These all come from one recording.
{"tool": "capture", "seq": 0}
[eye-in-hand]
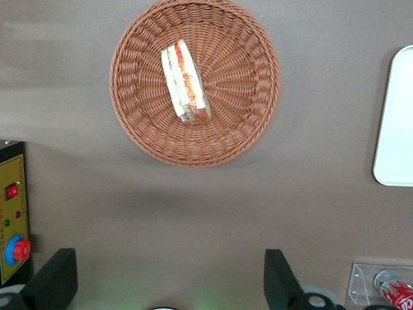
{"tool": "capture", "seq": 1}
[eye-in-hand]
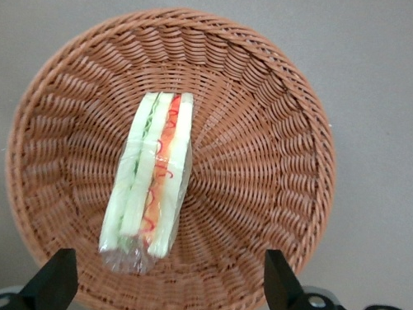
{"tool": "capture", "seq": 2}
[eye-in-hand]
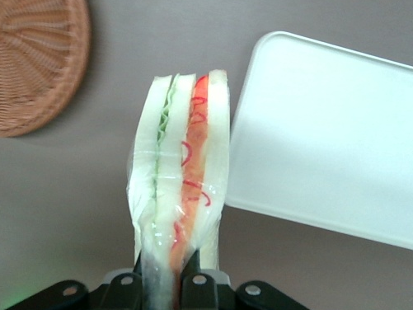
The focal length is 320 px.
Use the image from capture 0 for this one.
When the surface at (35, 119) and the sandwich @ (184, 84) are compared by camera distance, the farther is the surface at (35, 119).
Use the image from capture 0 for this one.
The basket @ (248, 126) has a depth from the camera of 58.4 centimeters.
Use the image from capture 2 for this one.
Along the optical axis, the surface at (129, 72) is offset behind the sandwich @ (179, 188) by 31.1 centimeters.
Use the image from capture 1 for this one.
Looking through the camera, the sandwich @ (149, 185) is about 23.5 centimeters away.
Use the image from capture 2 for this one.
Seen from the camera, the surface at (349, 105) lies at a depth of 46.4 centimeters.
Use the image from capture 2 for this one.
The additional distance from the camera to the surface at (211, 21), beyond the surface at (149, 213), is 29.8 centimeters.
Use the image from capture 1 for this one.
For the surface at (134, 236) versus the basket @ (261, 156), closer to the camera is the surface at (134, 236).
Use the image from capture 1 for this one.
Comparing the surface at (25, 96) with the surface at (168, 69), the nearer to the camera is the surface at (25, 96).
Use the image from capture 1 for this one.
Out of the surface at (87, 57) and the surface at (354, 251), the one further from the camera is the surface at (354, 251).
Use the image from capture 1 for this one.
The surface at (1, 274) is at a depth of 35.2 centimeters.
